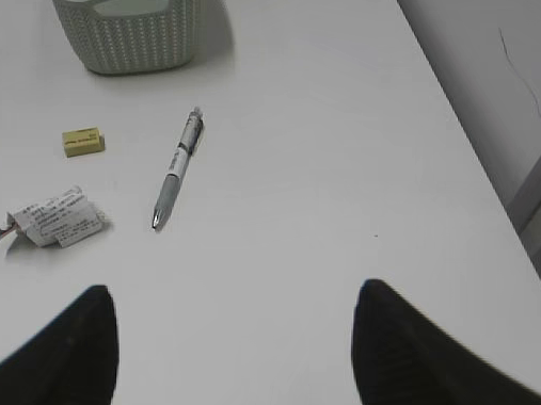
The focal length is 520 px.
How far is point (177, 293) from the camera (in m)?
0.382
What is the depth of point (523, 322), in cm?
37.3
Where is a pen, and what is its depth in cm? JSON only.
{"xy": [194, 125], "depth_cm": 48.3}
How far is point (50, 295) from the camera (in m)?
0.380
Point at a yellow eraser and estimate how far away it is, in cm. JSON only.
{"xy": [81, 142], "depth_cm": 46.3}
